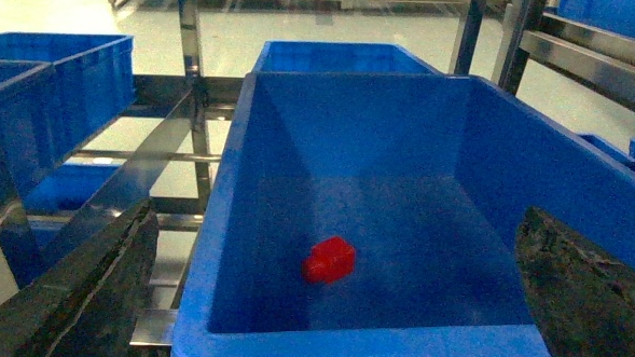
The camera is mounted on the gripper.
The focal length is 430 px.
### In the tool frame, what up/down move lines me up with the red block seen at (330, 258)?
11.5 inches down

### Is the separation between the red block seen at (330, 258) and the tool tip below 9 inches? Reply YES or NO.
NO

